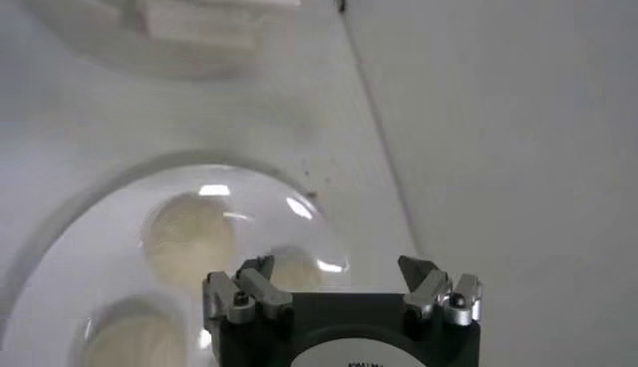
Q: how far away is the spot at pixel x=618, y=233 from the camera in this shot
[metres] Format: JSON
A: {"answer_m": 0.317}
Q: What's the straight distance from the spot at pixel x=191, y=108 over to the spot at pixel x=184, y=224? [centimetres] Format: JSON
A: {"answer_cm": 14.2}
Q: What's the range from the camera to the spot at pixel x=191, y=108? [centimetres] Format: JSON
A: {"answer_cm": 37.1}
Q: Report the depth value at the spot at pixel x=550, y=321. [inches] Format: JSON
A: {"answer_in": 15.1}
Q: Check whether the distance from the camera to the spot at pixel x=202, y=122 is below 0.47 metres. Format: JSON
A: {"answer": true}
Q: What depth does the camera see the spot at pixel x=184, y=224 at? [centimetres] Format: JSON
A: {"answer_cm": 30.6}
